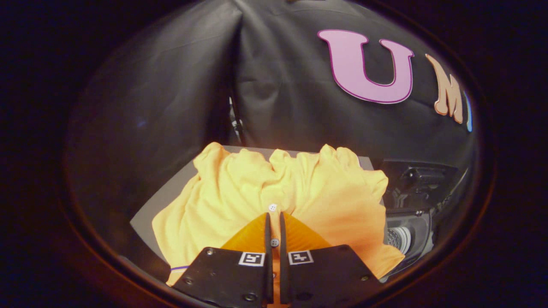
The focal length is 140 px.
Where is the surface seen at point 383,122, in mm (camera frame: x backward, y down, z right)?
(-356, -145, 355)

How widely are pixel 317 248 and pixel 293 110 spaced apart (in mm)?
473

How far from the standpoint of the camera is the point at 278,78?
38.1 cm

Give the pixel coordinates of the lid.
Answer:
(417,180)

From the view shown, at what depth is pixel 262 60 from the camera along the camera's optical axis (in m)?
0.332

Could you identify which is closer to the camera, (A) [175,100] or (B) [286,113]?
(A) [175,100]

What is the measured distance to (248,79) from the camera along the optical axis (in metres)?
0.376

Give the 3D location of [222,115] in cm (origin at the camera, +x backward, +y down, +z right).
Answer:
(-38.1, -15.3, -16.7)

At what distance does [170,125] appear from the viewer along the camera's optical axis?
250 mm

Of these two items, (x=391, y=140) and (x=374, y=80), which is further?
(x=391, y=140)

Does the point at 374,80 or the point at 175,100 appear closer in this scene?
the point at 175,100

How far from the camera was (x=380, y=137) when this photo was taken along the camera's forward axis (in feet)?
1.304

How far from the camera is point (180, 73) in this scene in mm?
204

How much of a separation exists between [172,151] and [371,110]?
23.31 inches

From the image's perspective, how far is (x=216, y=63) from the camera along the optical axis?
25.7cm

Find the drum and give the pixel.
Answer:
(400,240)

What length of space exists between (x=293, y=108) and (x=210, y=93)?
0.281 metres

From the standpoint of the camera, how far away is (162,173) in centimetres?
26.4

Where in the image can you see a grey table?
(167, 201)

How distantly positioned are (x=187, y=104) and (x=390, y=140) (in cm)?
64.4
